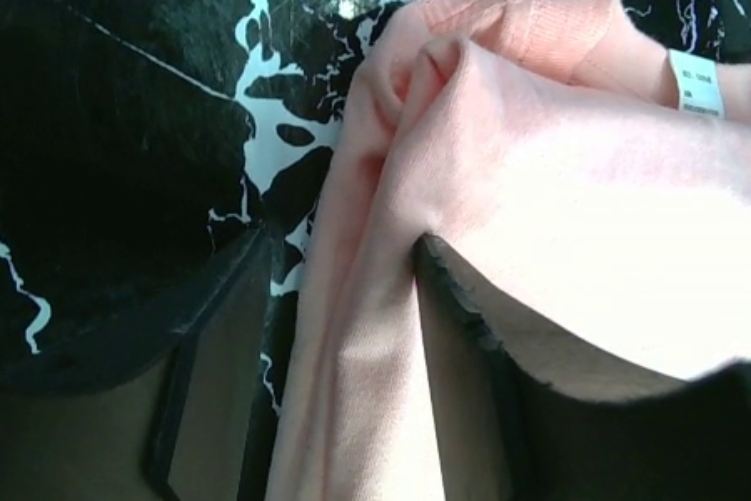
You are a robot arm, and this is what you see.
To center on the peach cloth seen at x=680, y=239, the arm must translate right.
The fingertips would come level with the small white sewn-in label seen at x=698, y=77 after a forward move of 75 mm.
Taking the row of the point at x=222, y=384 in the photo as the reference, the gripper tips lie above it.
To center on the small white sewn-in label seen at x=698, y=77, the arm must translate right.
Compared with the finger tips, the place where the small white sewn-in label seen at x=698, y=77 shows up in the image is higher.
